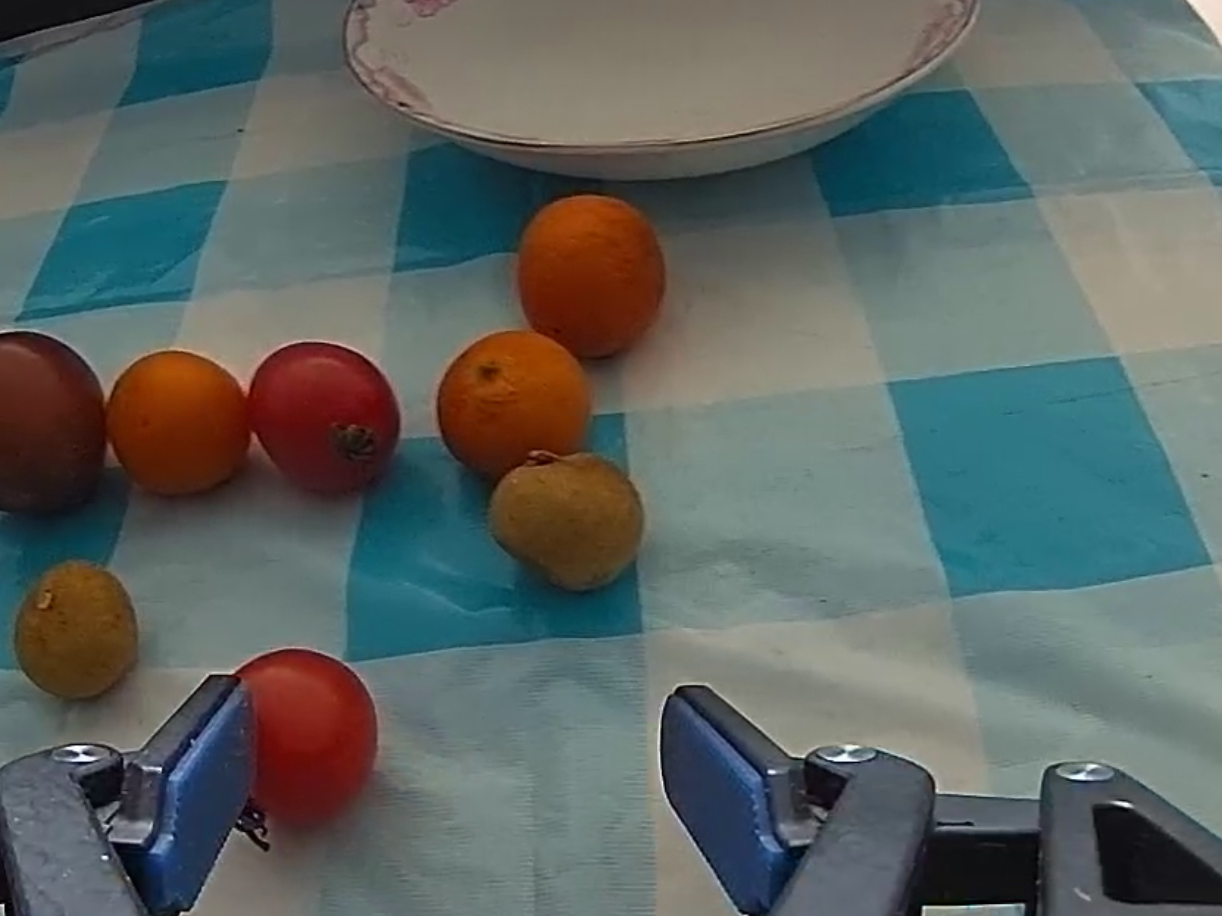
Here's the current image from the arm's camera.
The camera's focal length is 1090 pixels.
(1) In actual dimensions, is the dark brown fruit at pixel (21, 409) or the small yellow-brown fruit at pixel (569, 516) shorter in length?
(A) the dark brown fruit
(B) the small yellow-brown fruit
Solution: (B)
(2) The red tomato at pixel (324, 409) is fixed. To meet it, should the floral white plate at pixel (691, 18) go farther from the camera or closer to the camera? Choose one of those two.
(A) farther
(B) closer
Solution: (B)
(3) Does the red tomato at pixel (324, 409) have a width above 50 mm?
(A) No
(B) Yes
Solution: (A)
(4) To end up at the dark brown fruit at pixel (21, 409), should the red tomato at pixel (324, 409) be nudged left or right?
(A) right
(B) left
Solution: (B)
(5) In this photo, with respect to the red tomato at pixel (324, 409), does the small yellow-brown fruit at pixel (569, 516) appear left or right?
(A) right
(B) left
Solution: (A)
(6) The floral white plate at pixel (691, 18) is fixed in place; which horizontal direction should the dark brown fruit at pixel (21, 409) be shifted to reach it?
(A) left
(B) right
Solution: (B)
